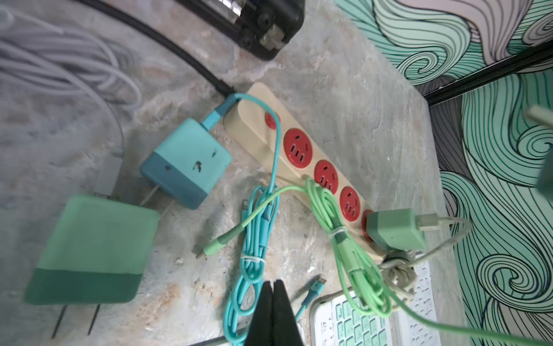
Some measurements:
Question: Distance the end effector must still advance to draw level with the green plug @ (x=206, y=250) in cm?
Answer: Still 4.3 centimeters.

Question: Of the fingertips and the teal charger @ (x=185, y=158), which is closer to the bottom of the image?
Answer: The fingertips are closer to the bottom edge than the teal charger @ (x=185, y=158).

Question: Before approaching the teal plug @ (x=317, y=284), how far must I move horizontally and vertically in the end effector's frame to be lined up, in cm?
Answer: It's 4.7 centimeters right and 9.7 centimeters down.

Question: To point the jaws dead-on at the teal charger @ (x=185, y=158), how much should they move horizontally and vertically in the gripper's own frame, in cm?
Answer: Go 5.8 centimeters left and 4.0 centimeters up.

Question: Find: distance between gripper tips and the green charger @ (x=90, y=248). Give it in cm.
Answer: roughly 9.2 centimeters

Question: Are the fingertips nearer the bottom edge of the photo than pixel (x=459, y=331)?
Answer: No.

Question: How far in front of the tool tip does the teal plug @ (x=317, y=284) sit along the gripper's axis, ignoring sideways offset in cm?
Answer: Still 7.1 centimeters.

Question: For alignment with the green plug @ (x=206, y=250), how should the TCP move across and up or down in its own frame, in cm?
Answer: You'd move 4.9 centimeters left and 2.2 centimeters down.

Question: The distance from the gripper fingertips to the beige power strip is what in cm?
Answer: Around 11.7 centimeters, I'd say.

